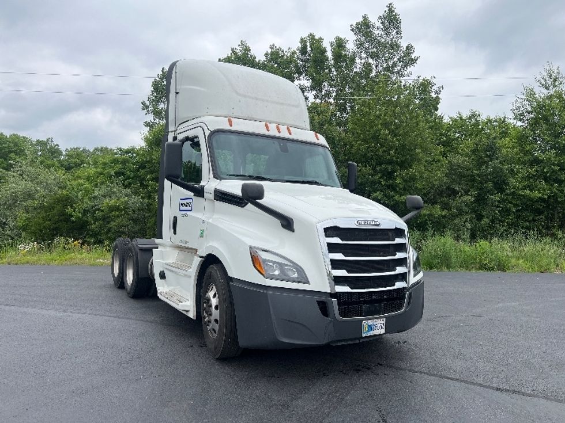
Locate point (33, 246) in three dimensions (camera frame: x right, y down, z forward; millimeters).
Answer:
(-10780, 1524, 19922)

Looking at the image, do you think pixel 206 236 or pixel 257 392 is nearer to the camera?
pixel 257 392

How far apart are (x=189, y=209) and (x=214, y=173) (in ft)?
2.13

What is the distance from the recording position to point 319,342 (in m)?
4.12

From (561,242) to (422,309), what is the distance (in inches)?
812

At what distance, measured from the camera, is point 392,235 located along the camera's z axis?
468 cm

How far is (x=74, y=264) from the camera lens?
1531 centimetres

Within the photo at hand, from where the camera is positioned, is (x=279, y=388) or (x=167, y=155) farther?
(x=167, y=155)

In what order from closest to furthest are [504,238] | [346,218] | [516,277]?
[346,218]
[516,277]
[504,238]

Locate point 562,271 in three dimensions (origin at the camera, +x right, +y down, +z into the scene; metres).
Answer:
(8.36, 1.79, 13.73)

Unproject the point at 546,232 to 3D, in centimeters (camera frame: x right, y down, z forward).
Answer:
(1567, 123, 2725)

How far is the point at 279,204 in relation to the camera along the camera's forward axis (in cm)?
464

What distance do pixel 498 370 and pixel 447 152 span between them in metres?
29.2

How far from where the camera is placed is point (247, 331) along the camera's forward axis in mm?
4332

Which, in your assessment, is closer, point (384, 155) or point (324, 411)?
point (324, 411)

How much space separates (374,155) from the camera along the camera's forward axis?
74.8 feet

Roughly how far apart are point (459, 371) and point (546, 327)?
8.91 feet

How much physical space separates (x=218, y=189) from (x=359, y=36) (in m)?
38.9

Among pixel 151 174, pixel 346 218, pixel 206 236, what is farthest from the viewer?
pixel 151 174

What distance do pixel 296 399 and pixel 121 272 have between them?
20.3 ft

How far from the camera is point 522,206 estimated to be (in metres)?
26.9

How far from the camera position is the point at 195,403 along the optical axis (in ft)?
12.6

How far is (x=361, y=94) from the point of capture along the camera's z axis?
3391 cm
